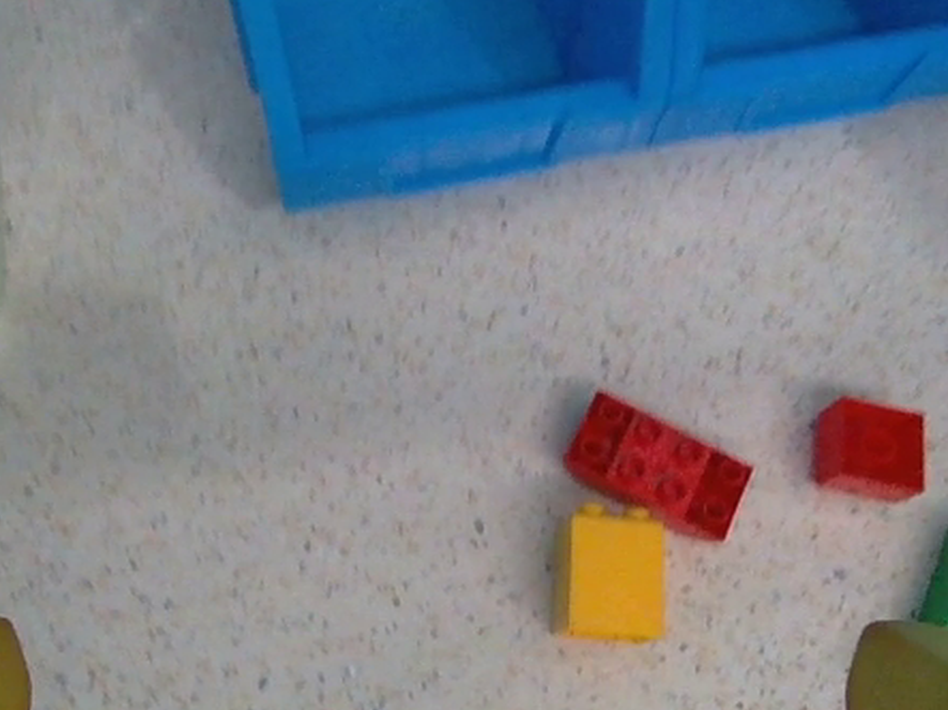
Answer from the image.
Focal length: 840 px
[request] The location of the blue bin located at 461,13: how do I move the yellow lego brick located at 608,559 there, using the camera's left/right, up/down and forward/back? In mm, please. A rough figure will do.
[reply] Left: 44 millimetres / up: 233 millimetres / forward: 116 millimetres.
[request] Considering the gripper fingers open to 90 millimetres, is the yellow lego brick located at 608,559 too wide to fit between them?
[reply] No.
